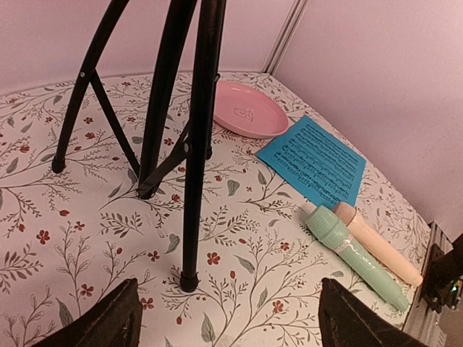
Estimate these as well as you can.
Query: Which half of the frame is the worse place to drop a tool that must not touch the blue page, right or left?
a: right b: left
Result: a
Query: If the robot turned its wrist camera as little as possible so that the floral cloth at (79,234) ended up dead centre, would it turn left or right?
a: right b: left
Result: b
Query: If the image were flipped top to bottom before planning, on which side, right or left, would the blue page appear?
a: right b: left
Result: a
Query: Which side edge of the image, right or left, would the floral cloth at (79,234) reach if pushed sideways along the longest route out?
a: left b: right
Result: b
